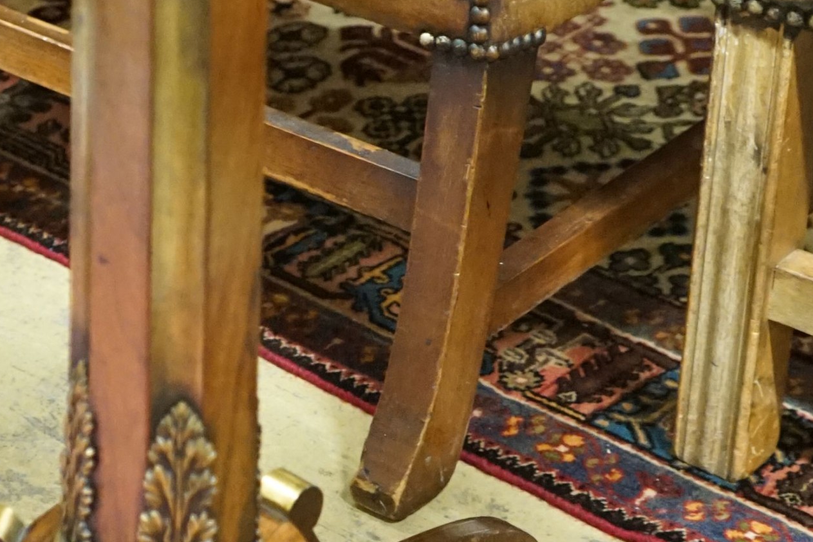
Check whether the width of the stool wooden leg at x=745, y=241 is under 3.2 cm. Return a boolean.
False
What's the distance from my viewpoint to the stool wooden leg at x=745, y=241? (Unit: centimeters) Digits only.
189
